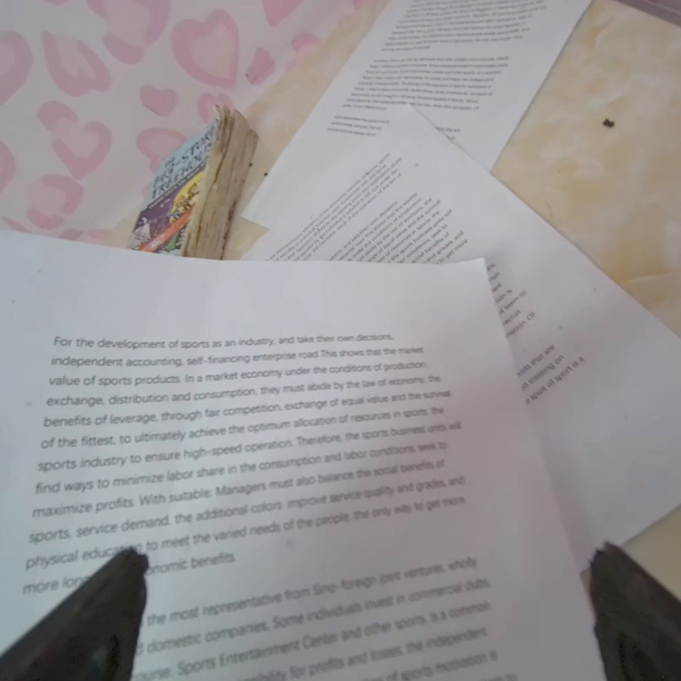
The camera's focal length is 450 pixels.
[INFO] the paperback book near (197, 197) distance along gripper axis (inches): 14
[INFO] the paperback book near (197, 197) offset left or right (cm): left by 14
